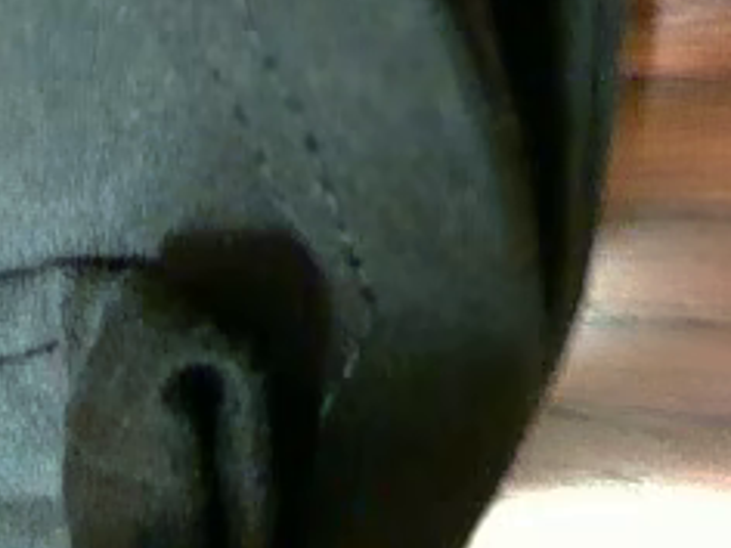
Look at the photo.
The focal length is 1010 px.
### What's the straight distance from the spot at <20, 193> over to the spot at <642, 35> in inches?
About 2 in.

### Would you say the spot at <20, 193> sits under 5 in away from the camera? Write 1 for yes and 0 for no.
1

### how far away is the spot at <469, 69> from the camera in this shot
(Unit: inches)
3 in or so.

